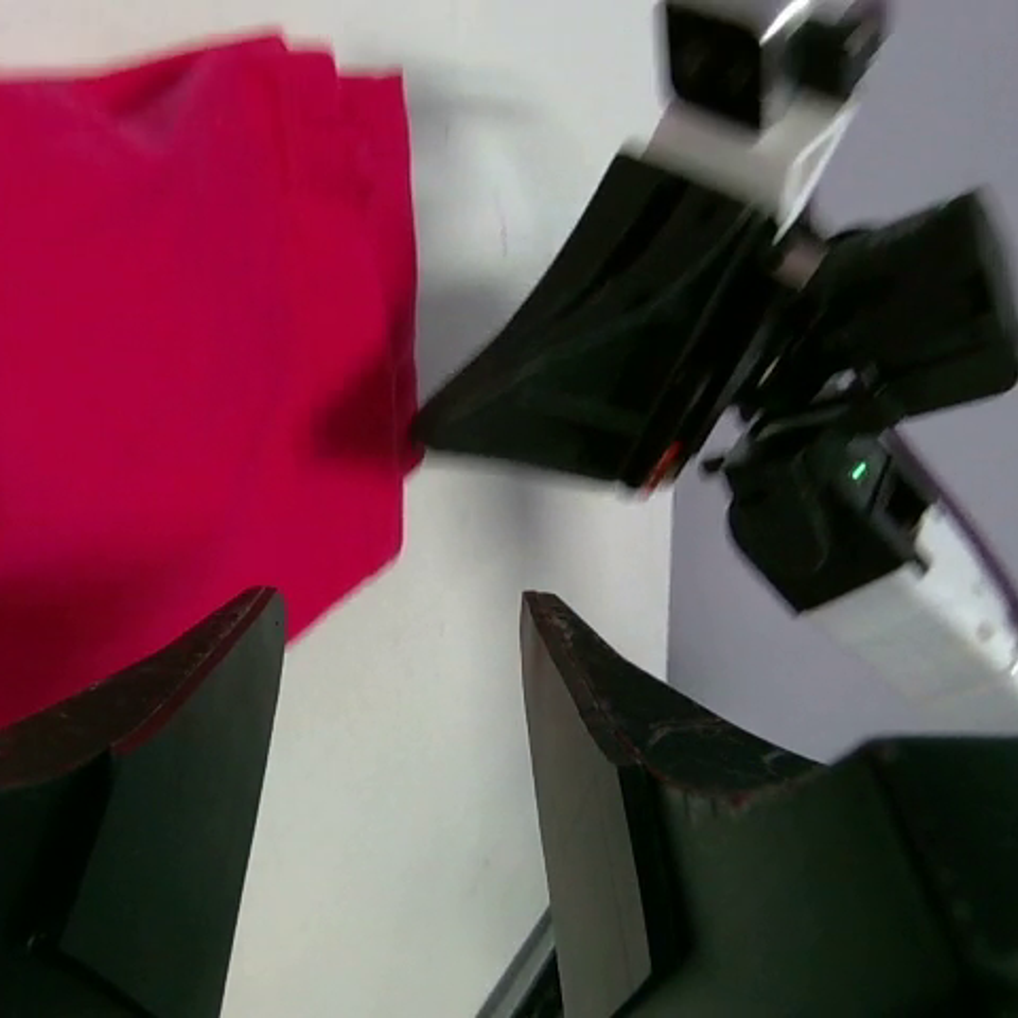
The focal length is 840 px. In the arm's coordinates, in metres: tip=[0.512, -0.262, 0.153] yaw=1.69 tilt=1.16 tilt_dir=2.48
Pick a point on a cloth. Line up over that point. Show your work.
Cloth: at (94, 387)
Going straight down, the gripper lands at: (61, 547)
Gap right in the image ≈ 0.010 m
Gap up in the image ≈ 0.038 m
Image right, in the arm's axes = (cos(yaw), sin(yaw)) = (cos(1.69), sin(1.69)) = (-0.119, 0.993)
Image up, in the arm's axes = (-sin(yaw), cos(yaw)) = (-0.993, -0.119)
Move = gap right × image right + gap up × image up = 0.010 × (-0.119, 0.993) + 0.038 × (-0.993, -0.119) = (-0.039, 0.005) m
New position = tip + move = (0.512, -0.262) + (-0.039, 0.005) = (0.473, -0.257) m
Length of the move = √((-0.039)² + 0.005²) = 0.039 m
Lined up before the move (within 0.02 m)? 0.039 ≥ 0.02, so no
